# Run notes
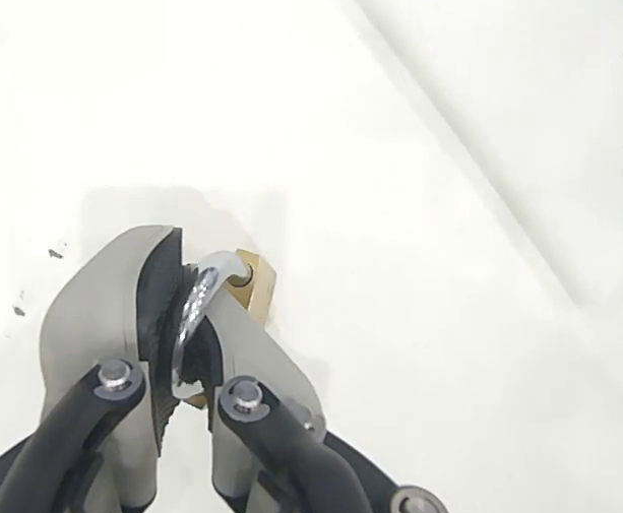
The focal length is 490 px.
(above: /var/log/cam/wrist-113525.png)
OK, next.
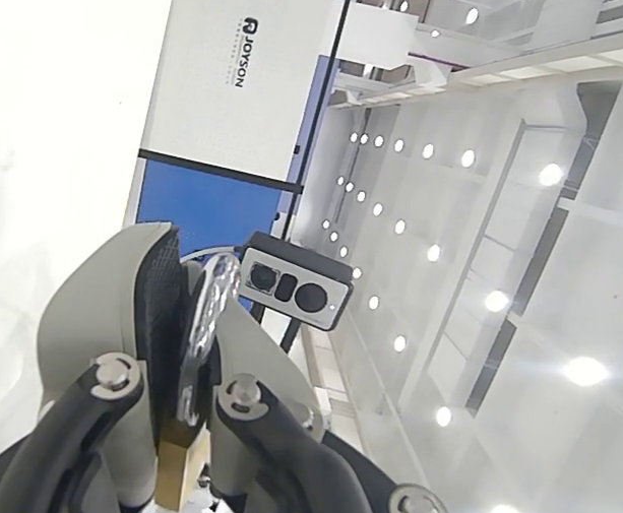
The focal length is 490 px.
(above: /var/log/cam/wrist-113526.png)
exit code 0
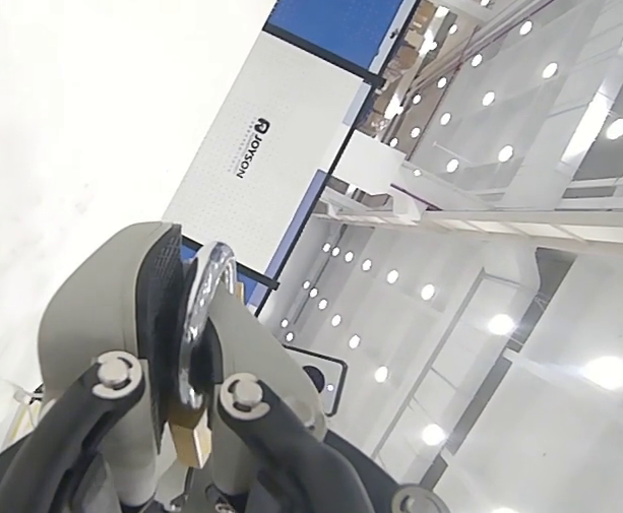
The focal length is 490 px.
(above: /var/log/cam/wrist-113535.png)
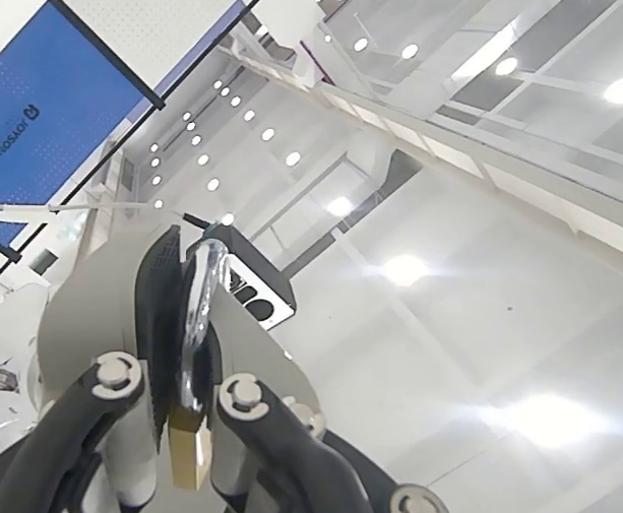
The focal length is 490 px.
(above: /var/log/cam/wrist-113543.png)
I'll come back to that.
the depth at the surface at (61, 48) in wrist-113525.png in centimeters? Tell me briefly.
It's 14.3 cm away.

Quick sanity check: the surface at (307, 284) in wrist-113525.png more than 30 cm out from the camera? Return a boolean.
False

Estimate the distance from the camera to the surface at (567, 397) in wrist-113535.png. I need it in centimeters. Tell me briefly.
Estimated at 786.1 cm.

